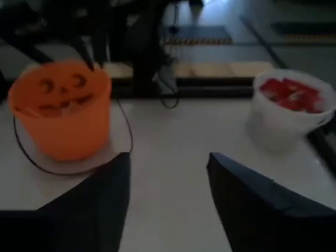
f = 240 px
Query: how far ahead along the gripper direction is the thin black handle at (132, 141)
Result: 35.4 centimeters.
Query: Along the approach axis only, how far from the fingertips to the white pail at (283, 131)?
Result: 31.0 centimeters.
Query: Does the thin black handle at (132, 141) appear on the left or right relative to the tool tip?
Result: Left.
